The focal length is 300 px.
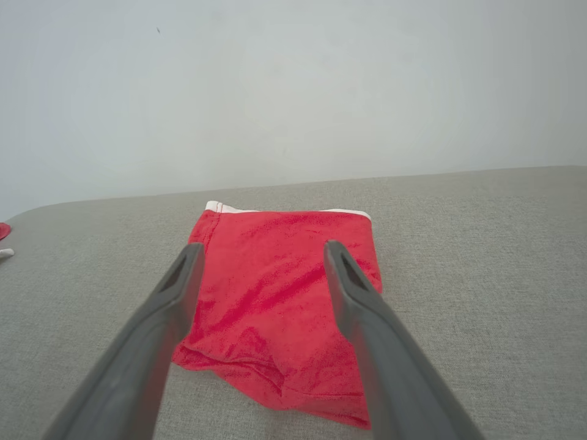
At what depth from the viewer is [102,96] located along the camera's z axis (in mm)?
601

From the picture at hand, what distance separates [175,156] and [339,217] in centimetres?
49.8

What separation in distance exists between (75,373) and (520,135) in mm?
701

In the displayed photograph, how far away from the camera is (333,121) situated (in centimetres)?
56.9

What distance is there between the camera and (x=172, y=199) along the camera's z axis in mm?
475

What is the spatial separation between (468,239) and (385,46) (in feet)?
1.173

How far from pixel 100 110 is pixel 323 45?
469 mm

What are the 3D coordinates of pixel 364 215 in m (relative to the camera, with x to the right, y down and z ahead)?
(0.065, -0.004, 0.280)

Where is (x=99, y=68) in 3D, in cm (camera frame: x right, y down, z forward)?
(-37.7, -29.7, 57.3)

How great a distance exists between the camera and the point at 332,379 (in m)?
0.167

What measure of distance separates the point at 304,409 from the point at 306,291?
0.079 m

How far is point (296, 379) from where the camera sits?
0.166 metres

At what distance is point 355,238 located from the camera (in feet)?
0.842

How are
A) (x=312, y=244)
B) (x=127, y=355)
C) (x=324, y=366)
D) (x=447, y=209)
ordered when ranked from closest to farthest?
(x=127, y=355) < (x=324, y=366) < (x=312, y=244) < (x=447, y=209)

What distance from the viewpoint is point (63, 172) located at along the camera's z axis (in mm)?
712

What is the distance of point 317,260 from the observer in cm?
24.2

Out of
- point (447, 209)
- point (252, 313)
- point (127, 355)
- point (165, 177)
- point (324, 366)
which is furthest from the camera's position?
point (165, 177)

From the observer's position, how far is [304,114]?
56.9 centimetres

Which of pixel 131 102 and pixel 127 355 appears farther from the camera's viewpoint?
pixel 131 102

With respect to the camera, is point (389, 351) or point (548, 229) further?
point (548, 229)

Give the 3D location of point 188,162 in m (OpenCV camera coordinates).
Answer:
(-0.231, -0.126, 0.652)

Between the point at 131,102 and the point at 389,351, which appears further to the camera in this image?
the point at 131,102

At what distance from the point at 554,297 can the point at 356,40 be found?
450mm
